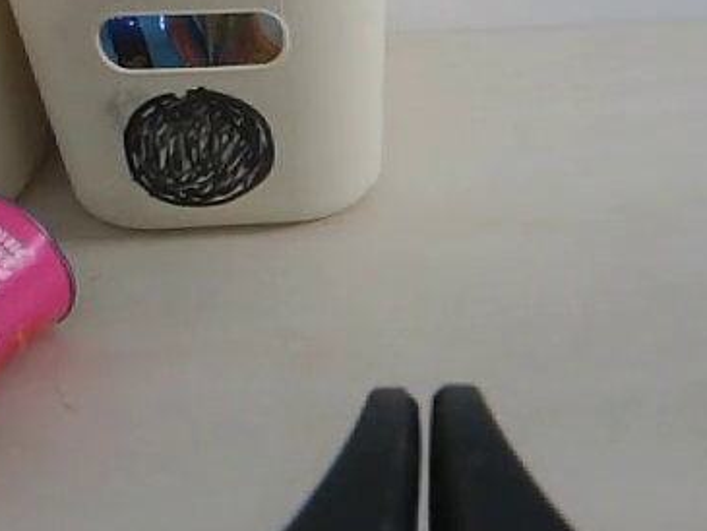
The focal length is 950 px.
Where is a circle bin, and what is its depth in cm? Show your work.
Location: (295, 152)
Edges: (21, 29), (383, 24)
Size in pixels = √((383 − 21)² + (29 − 24)²) = 362 px
Real size ≈ 15.7 cm
Depth = focal length × real size / size in pixels = 950 × 15.7 / 362 = 41.2 cm
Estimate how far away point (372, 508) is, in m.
0.086
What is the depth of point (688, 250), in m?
0.462
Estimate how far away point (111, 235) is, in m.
0.474
